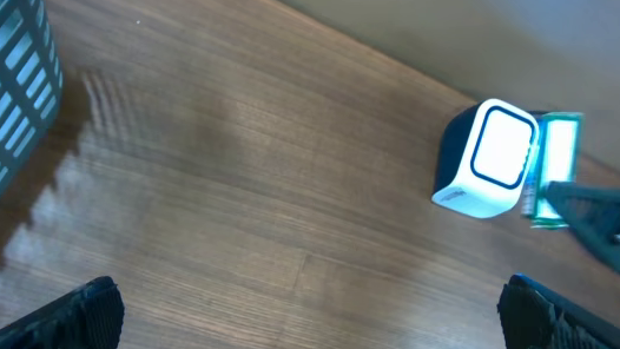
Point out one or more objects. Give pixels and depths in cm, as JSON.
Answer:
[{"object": "scanner", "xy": [489, 160], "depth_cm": 42.4}]

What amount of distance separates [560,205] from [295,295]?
0.254 meters

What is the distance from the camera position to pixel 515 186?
0.434m

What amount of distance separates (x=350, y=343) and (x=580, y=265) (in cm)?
35.9

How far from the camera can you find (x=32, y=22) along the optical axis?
0.783ft

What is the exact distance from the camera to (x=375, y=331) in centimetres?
40.7

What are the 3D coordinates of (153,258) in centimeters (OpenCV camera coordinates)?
(-14.4, 7.8, 35.6)

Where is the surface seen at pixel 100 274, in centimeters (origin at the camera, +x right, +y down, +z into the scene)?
(-18.5, 8.8, 34.0)

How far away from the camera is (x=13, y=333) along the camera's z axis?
0.067 meters

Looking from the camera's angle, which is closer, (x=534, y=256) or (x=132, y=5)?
(x=132, y=5)

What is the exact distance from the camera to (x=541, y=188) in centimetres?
32.5

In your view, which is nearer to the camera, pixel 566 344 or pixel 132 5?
pixel 566 344

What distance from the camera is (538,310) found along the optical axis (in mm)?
81

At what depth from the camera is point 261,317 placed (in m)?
0.374

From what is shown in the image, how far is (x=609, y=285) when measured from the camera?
532mm

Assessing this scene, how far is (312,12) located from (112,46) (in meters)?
0.237

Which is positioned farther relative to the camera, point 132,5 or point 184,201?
point 132,5

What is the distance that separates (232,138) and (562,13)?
0.366 metres
